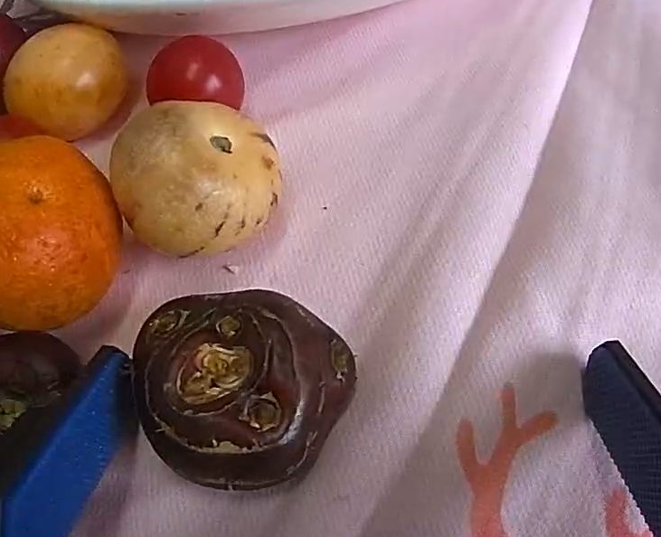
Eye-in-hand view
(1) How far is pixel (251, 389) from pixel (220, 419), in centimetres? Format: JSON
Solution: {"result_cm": 0.8}
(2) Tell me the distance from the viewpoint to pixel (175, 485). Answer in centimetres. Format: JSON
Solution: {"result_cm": 11.0}
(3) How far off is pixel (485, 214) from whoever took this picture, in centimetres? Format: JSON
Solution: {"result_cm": 13.6}
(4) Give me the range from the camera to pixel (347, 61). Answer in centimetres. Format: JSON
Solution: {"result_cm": 17.1}
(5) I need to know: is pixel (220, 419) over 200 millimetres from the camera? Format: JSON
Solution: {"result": false}
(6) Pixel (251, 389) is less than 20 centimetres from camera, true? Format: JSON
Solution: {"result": true}
